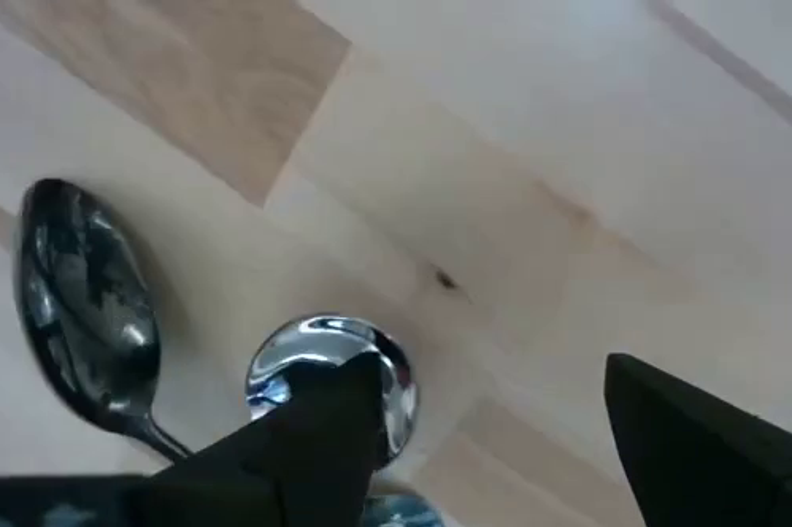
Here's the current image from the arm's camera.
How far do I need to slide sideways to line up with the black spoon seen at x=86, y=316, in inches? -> left: 4.1 inches
